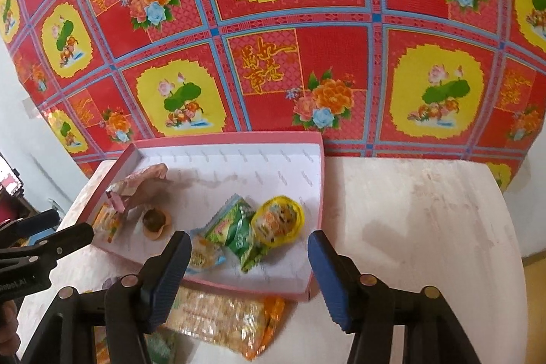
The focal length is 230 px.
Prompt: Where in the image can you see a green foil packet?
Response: (237, 233)

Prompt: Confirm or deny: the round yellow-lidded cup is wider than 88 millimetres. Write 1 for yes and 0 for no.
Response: 0

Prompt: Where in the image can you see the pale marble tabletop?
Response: (420, 223)

